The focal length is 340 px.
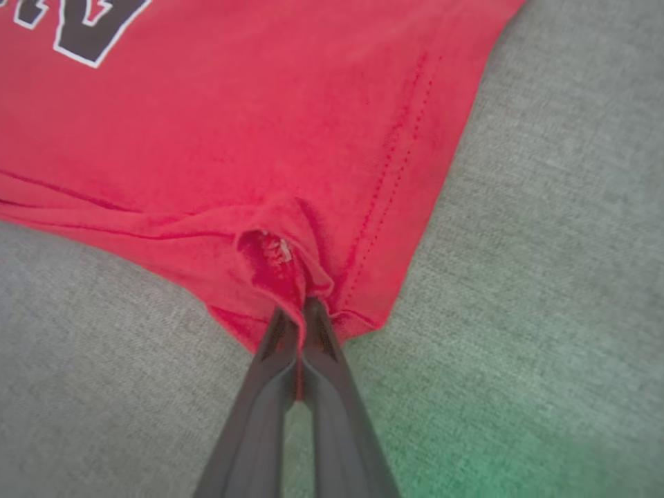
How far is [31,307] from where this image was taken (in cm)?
11.3

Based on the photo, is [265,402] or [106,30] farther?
[106,30]

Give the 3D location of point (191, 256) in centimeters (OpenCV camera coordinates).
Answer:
(-4.5, 0.2, 10.6)

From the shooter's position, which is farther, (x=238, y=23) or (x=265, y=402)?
(x=238, y=23)

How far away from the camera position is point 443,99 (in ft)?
0.376

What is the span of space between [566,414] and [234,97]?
13.9 centimetres

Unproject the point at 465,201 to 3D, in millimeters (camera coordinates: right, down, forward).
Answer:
(38, -14, 105)

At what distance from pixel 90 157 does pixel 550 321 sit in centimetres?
16.3

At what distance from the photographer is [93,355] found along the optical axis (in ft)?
0.344

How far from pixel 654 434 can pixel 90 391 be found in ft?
0.520

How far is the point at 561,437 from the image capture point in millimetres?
85

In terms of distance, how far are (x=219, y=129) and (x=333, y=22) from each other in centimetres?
5.6

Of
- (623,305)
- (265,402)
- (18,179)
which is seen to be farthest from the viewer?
(18,179)

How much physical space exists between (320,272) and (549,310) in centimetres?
6.1

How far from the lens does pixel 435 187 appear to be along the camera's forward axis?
0.353 feet

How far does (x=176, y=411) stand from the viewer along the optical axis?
96 millimetres

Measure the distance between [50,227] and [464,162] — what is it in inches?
5.74

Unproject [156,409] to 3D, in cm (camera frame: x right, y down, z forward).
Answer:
(-5.4, 4.9, 9.7)

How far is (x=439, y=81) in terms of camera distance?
0.380 ft

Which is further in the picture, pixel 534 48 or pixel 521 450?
pixel 534 48

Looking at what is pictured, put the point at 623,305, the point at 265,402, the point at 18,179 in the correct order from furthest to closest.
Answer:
the point at 18,179
the point at 623,305
the point at 265,402

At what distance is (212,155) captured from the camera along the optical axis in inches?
4.70

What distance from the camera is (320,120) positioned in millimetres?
117
